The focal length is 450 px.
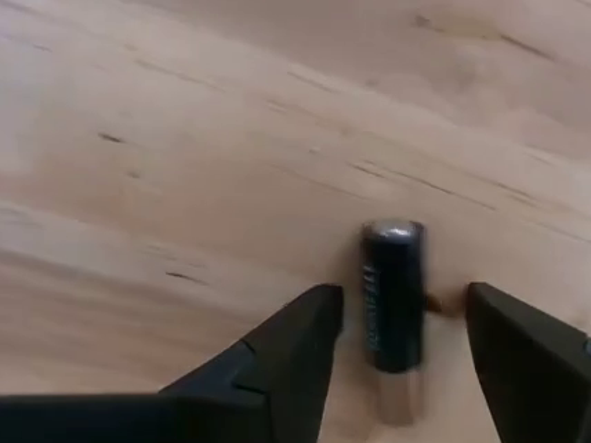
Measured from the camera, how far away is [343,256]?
99mm

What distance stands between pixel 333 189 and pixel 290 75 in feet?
0.08

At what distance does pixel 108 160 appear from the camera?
94mm

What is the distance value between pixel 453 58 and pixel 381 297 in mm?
51

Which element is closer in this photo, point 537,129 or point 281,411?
point 281,411

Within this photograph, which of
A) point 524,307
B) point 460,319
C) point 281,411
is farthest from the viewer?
point 460,319

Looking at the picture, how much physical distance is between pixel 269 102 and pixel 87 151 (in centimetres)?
3.7

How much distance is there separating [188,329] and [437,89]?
0.248ft

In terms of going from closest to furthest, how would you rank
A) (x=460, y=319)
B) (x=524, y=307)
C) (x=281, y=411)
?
(x=281, y=411) < (x=524, y=307) < (x=460, y=319)

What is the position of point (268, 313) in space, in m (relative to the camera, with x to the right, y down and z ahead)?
(-0.006, 0.021, 0.104)

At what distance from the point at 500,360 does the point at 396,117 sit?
5.2cm

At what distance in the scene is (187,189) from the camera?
0.314 ft

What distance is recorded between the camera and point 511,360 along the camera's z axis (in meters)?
0.08

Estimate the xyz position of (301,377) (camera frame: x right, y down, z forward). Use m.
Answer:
(0.001, 0.025, 0.074)

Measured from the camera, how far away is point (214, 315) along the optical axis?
10.5 cm

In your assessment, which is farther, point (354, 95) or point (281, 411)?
point (354, 95)

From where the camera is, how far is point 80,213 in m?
0.10

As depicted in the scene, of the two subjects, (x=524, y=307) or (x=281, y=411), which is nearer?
(x=281, y=411)

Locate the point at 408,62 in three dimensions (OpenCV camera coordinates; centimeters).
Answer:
(2.2, -3.1, 8.6)

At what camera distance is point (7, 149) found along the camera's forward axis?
9.4cm

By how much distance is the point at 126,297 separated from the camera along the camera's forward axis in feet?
0.34

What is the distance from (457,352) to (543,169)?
0.05 meters

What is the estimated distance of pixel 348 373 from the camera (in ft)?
0.36
